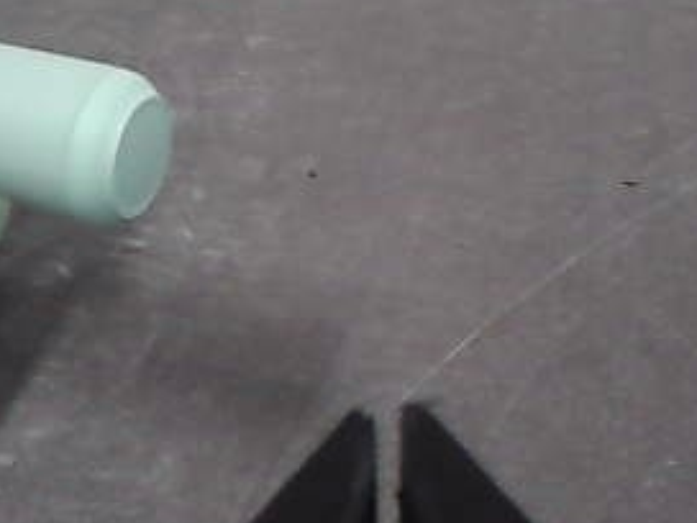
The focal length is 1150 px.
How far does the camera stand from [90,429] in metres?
0.322

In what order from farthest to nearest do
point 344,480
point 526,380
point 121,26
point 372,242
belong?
1. point 121,26
2. point 372,242
3. point 526,380
4. point 344,480

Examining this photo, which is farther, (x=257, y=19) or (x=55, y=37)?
(x=257, y=19)

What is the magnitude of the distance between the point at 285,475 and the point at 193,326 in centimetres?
6.9

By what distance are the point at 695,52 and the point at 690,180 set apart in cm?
14.3

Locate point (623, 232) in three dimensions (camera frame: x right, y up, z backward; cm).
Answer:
(10.3, 1.1, -43.0)

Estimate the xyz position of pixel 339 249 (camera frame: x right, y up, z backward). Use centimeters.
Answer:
(-0.3, 0.4, -40.5)

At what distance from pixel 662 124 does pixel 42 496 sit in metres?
0.324

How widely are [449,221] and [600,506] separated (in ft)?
0.465

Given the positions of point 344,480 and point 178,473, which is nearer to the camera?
point 344,480

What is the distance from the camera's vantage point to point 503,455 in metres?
0.326

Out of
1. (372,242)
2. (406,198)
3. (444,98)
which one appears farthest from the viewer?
(444,98)

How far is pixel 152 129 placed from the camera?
0.762ft

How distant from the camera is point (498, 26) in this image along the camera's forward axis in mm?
591

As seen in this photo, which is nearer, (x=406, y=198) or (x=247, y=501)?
(x=247, y=501)

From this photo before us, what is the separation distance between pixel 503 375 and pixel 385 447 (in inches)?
1.97

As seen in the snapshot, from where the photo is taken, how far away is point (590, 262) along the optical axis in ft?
1.349

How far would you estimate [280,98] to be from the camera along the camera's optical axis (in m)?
0.501

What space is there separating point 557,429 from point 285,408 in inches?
3.09

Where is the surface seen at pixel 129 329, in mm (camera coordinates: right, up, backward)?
(-67, -21, -359)

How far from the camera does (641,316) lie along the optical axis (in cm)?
38.6

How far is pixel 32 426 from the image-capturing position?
0.322 meters

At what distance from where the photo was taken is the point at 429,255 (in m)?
0.407
